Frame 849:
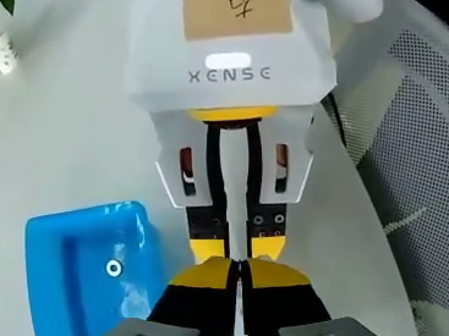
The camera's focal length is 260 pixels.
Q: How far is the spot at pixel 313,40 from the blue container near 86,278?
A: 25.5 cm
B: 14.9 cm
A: A: 25.5 cm
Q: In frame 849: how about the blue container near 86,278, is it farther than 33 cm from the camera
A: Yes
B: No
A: B: No
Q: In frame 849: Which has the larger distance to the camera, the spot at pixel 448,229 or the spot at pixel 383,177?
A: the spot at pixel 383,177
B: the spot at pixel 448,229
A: A: the spot at pixel 383,177
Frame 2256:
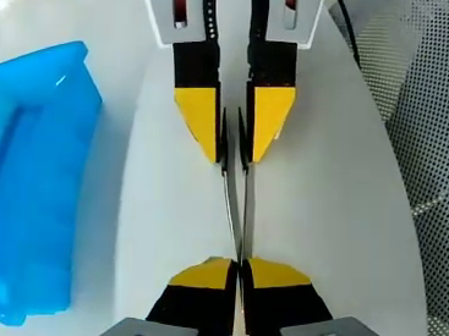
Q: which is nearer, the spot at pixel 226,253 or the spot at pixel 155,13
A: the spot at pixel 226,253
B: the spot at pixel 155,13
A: B: the spot at pixel 155,13
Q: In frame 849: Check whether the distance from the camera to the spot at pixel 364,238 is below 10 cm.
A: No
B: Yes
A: A: No
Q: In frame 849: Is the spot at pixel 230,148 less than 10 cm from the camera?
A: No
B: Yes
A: A: No
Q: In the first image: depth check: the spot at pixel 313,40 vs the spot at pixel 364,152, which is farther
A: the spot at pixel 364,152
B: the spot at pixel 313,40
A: A: the spot at pixel 364,152
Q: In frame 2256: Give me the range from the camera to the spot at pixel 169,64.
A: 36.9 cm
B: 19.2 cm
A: B: 19.2 cm
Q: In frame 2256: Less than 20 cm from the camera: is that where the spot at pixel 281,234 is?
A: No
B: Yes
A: B: Yes
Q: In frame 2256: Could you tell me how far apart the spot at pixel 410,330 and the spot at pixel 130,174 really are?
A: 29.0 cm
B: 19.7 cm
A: B: 19.7 cm
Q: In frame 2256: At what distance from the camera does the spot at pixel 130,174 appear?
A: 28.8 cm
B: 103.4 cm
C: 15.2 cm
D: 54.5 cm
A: C: 15.2 cm
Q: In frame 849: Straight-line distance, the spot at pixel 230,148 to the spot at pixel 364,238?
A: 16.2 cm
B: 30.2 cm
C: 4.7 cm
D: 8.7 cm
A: A: 16.2 cm
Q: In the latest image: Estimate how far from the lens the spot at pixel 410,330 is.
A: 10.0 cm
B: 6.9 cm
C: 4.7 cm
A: A: 10.0 cm
